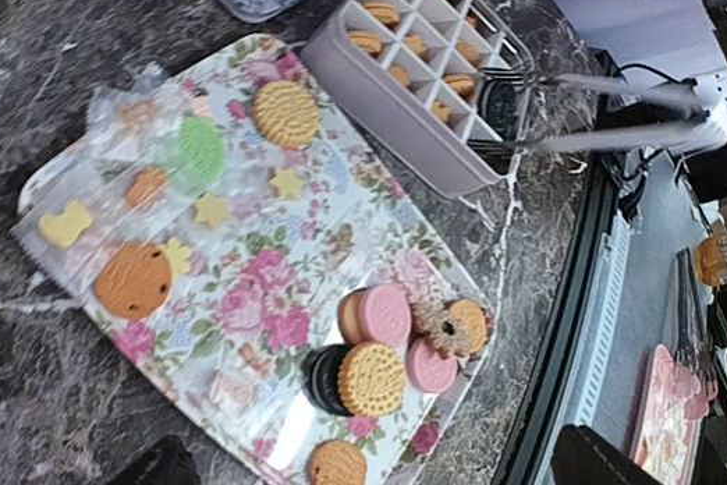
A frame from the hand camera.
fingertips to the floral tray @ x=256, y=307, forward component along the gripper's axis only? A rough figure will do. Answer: 16 centimeters
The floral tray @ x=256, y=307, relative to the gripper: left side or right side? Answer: Left
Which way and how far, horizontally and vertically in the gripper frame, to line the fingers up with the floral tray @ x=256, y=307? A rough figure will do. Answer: Left: 7 centimeters, then down: 8 centimeters
